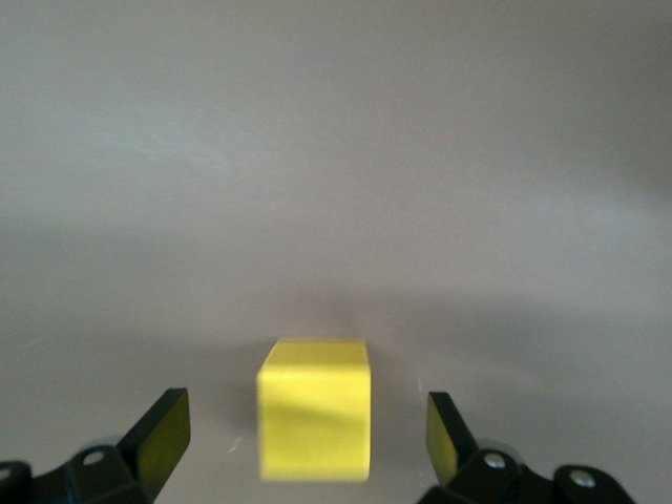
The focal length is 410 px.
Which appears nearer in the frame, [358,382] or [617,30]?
[358,382]

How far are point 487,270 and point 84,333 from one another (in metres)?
0.23

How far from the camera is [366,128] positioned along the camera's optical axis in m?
0.22

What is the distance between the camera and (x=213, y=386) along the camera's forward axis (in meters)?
0.23

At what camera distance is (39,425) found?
0.764 feet

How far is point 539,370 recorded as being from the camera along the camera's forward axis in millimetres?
229

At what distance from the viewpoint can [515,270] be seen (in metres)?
0.23

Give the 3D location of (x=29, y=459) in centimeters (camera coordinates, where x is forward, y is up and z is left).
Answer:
(23.4, -11.9, 17.9)

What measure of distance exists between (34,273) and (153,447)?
164 millimetres

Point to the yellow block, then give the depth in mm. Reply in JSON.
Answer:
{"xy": [313, 407], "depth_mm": 180}

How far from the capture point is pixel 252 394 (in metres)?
0.23

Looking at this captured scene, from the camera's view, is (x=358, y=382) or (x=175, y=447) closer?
(x=175, y=447)

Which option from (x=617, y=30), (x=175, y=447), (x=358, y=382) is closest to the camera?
(x=175, y=447)

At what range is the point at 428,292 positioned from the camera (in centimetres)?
22.6

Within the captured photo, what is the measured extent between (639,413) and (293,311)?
0.676 ft

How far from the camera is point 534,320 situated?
0.23 meters

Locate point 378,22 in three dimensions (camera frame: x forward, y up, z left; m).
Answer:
(0.217, 0.124, -0.021)

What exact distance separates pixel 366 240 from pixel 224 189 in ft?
0.27
